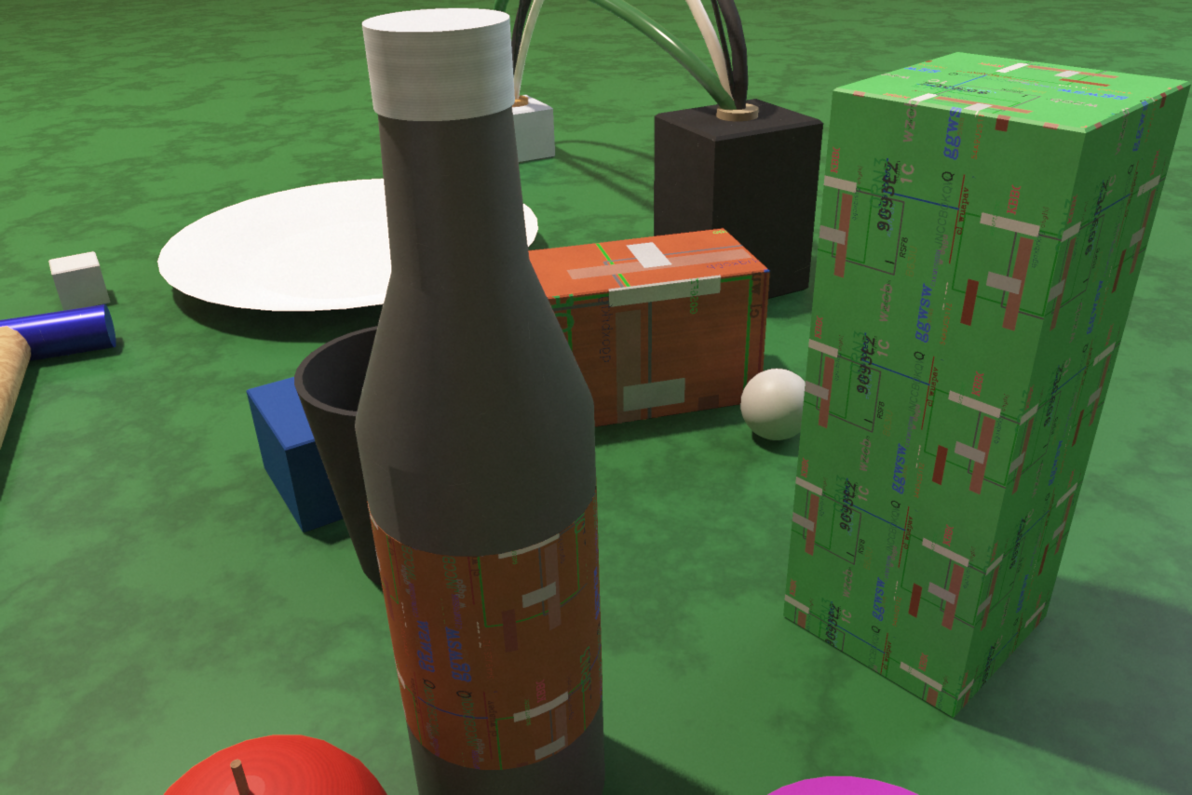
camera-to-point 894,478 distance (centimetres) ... 31.0
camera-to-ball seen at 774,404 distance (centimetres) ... 46.3
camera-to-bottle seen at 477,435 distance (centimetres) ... 21.8
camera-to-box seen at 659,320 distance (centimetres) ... 47.8
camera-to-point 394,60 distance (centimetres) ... 19.0
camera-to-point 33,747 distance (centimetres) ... 32.9
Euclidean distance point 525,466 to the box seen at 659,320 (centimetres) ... 26.6
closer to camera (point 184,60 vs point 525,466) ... point 525,466
